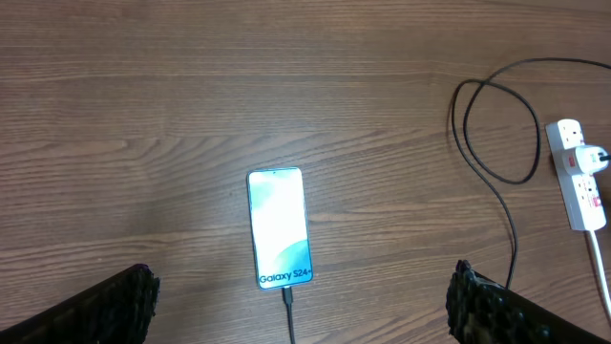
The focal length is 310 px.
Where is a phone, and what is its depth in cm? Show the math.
Position in the image: (277, 200)
Edge pixels: (273, 169), (286, 286)
Size in pixels = √((286 - 273)² + (286 - 169)²) = 118 px
True size ≈ 15.8 cm
Distance from the camera = focal length × true size / size in pixels = 310 × 15.8 / 118 = 41.5 cm
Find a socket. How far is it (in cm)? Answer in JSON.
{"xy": [565, 134], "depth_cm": 57.1}
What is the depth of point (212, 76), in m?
0.44
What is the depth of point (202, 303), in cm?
39.0
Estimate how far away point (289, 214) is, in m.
0.43
